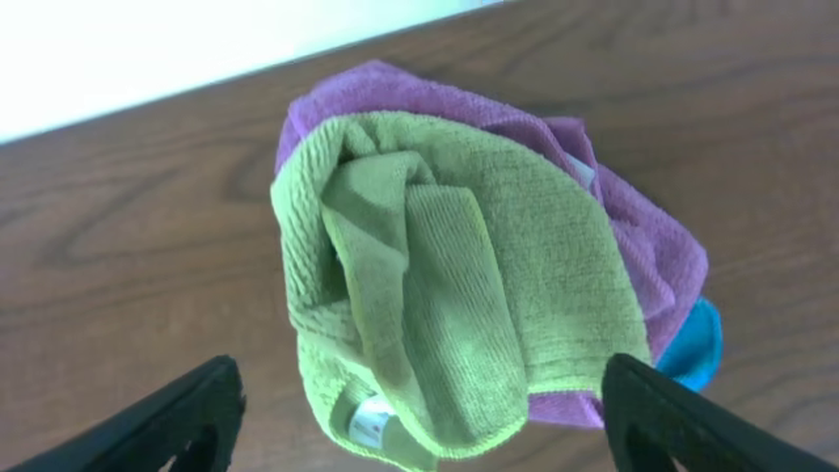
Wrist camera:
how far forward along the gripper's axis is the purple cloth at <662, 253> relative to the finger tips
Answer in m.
0.112

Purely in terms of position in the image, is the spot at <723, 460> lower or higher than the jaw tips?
lower

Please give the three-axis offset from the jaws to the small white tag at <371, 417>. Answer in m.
left by 0.020, down by 0.082 and forward by 0.067

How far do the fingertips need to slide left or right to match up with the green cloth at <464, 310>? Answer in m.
right by 0.020

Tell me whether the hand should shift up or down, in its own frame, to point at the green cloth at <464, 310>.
down

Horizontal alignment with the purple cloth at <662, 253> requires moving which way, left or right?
right

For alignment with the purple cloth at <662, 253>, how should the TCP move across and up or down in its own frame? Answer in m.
right by 0.119 and down by 0.023

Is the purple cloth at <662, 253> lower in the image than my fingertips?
no

